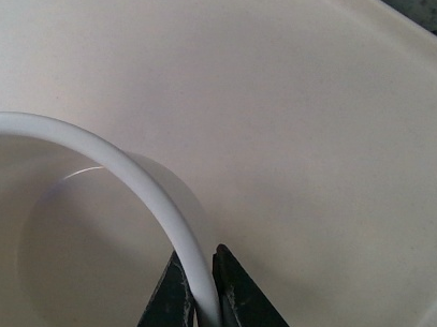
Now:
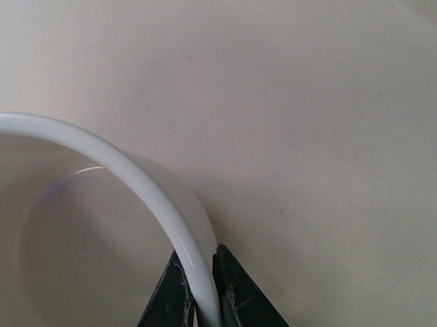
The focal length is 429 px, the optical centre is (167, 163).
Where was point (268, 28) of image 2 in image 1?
[215, 36]
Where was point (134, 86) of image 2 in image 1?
[103, 102]
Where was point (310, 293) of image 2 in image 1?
[280, 267]
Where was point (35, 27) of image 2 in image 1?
[12, 61]
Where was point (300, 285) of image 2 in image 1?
[269, 261]
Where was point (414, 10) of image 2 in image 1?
[342, 3]
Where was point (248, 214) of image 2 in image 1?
[216, 203]
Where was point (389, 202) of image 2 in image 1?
[340, 176]
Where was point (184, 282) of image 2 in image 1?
on the gripper
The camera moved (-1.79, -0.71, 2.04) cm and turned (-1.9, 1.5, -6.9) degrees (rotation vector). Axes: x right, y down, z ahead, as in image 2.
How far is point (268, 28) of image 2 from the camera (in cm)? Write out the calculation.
Match in image 1: (215, 36)
Lens distortion: small
Corrected for the turn = (215, 36) rotated by (1.9, -1.5, 6.9) degrees = (220, 27)
Disparity in x = 220 - 268 = -48 px
Pixels from centre = 220 - 167 = 53 px
Depth = (focal length * move right - pixels from centre * move ahead) / disparity = (429 * (-1.79) - 53 * 2.04) / (-48) = (-767.91 - 108.12) / (-48) = -876.03 / (-48) = 18.3 cm
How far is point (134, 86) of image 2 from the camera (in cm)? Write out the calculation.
Match in image 1: (103, 102)
Lens distortion: small
Corrected for the turn = (103, 102) rotated by (1.9, -1.5, 6.9) degrees = (100, 79)
Disparity in x = 100 - 134 = -34 px
Pixels from centre = 100 - 167 = -67 px
Depth = (focal length * move right - pixels from centre * move ahead) / disparity = (429 * (-1.79) - (-67) * 2.04) / (-34) = (-767.91 - (-136.68)) / (-34) = -631.23 / (-34) = 18.6 cm
